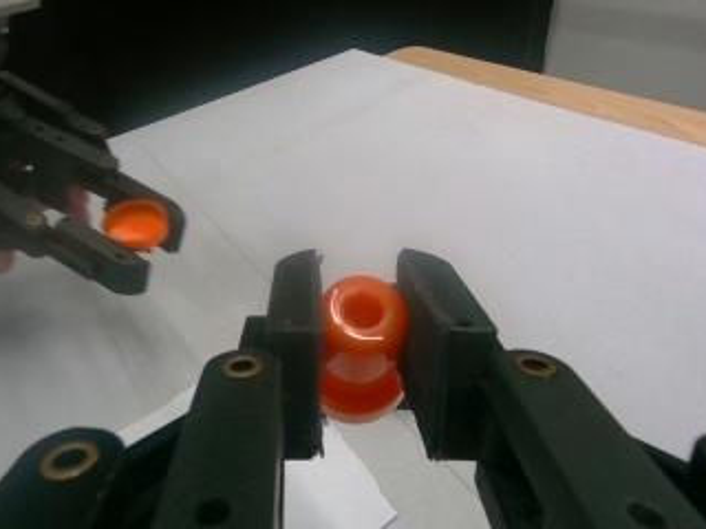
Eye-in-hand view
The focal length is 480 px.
In camera coordinates, the point at (25, 342) has a depth of 26.3 cm.
Of the two, the point at (625, 34) and the point at (407, 150), the farther is the point at (625, 34).
Looking through the camera, the point at (501, 40) is about 143.9 cm away.
Taking the point at (466, 217) as the reference, the point at (627, 60) is farther away by 122.1 cm.
The estimated depth of the point at (484, 389) from the camera is 7.6 cm.
The estimated distance from the point at (627, 60) to the point at (501, 40) is 41.8 cm.
